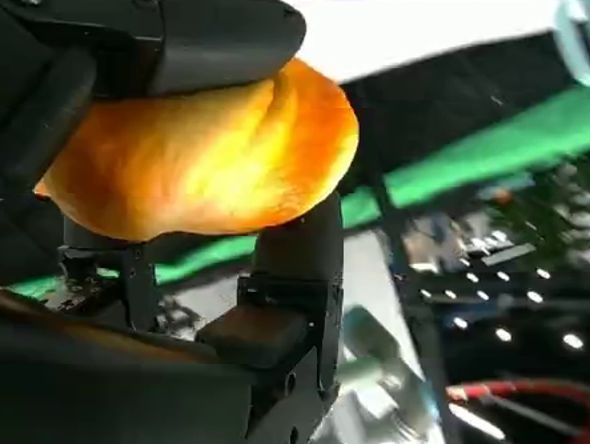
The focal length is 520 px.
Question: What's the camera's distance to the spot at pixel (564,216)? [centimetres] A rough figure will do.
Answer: 388

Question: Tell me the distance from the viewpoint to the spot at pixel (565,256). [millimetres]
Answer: 3951

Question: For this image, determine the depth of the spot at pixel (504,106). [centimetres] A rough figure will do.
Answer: 80

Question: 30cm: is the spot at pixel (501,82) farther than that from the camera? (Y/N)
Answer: Y.

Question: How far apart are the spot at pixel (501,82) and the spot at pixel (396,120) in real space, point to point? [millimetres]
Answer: 162

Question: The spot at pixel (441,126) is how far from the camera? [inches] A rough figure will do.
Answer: 32

